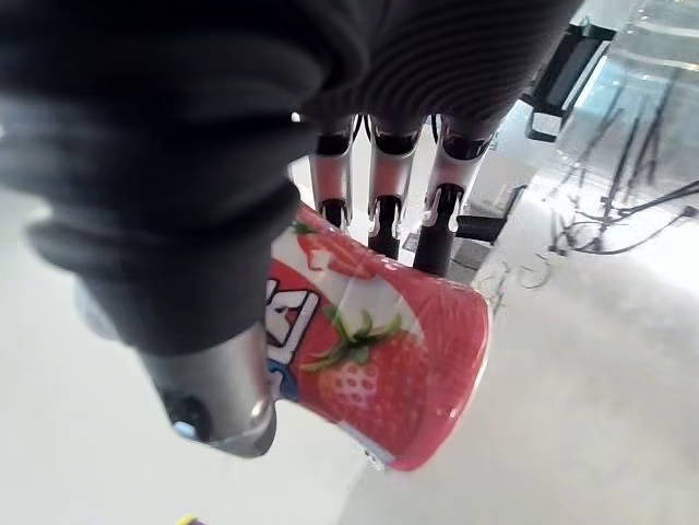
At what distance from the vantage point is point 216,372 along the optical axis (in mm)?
68

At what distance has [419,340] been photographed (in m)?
0.09

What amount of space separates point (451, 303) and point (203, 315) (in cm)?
6.7

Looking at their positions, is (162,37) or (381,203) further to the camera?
(381,203)

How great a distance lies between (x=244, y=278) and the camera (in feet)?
0.20

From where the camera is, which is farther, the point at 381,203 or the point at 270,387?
the point at 381,203

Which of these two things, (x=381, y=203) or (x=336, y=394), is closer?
(x=336, y=394)

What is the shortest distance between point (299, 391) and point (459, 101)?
0.282ft

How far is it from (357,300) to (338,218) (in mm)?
76

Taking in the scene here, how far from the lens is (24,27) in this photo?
0.115ft

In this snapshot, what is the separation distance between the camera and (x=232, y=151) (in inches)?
1.85

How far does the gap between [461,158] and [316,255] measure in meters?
0.07

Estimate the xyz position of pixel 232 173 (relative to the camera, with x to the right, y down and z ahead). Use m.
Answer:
(-0.016, -0.015, 0.048)

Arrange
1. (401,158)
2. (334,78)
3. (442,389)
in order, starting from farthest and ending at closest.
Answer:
(401,158)
(442,389)
(334,78)

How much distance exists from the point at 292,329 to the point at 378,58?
6.9cm

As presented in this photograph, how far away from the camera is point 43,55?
3.7 cm

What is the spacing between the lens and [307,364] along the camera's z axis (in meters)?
0.09

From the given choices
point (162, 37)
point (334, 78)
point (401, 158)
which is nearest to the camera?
point (162, 37)

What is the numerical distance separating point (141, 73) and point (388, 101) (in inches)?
2.10

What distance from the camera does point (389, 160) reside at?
0.457 ft

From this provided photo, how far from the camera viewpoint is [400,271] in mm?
100

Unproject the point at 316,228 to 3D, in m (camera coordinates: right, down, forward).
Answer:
(-0.008, -0.015, 0.105)

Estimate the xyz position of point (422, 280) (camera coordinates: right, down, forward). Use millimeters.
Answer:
(24, 2, 98)
